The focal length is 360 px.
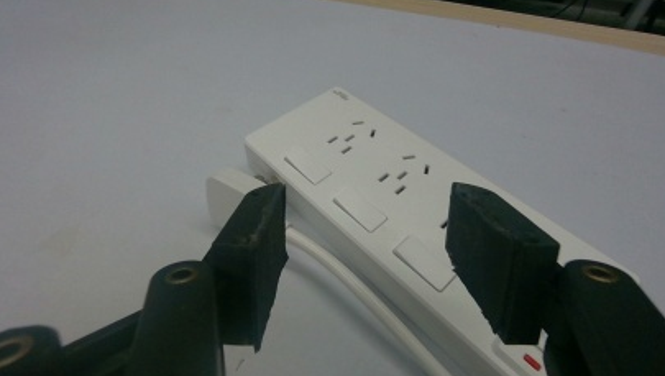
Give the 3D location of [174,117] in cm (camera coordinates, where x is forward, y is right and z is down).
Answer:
(28.7, -12.7, -5.7)

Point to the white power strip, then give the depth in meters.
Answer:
(398, 207), 0.195 meters

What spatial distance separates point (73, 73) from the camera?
33.3 cm

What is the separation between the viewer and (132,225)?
22.0cm

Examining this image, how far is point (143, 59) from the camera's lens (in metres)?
0.344

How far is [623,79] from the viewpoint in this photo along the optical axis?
310 millimetres

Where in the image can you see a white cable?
(355,284)

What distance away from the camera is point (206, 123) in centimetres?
28.1

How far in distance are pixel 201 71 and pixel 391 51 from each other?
18.1 cm

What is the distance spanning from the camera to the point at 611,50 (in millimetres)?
342

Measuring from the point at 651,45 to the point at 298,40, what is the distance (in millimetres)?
351

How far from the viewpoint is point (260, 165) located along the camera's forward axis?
0.231 meters

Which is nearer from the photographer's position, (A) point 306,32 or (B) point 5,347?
(B) point 5,347

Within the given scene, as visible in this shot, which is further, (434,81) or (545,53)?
(545,53)

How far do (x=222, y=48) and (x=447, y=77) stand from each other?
21.9cm

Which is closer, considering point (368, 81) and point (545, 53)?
point (368, 81)

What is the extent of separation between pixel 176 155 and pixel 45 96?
0.513 ft

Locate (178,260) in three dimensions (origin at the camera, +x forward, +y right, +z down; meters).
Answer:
(0.204, -0.088, 0.041)

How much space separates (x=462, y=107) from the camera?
0.946 feet

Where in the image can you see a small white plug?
[235, 192]
